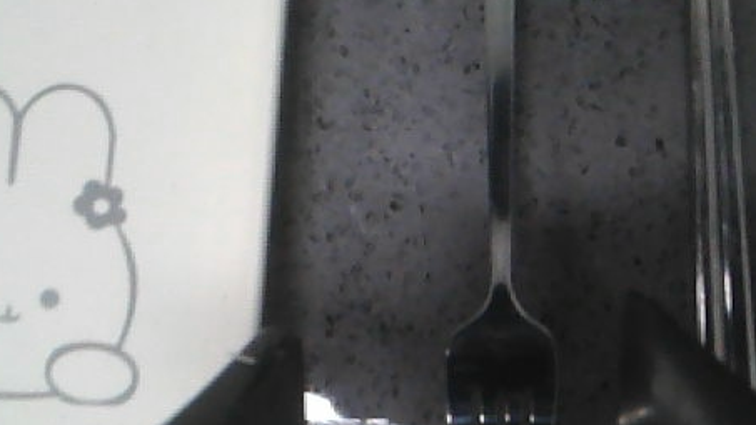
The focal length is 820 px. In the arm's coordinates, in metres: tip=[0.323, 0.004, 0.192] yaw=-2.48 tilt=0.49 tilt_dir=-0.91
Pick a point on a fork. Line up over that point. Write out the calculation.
Fork: pixel (499, 354)
Spot straight below the gripper: (471, 340)
Gap right in the image: about 0.007 m
Gap up in the image: about -0.003 m
Image right, in the arm's axes = (cos(yaw), sin(yaw)) = (cos(-2.48), sin(-2.48)) = (-0.789, -0.614)
Image up, in the arm's axes = (-sin(yaw), cos(yaw)) = (0.614, -0.789)
Move = gap right * image right + gap up * image up = 0.007 * (-0.789, -0.614) + (-0.003) * (0.614, -0.789) = (-0.007, -0.002) m
Goal = tip + move = (0.323, 0.004) + (-0.007, -0.002) = (0.316, 0.002) m
Length of the move = sqrt((-0.007)^2 + (-0.002)^2) = 0.007 m
Lined up already (within 0.02 m)? 0.007 < 0.02, so yes
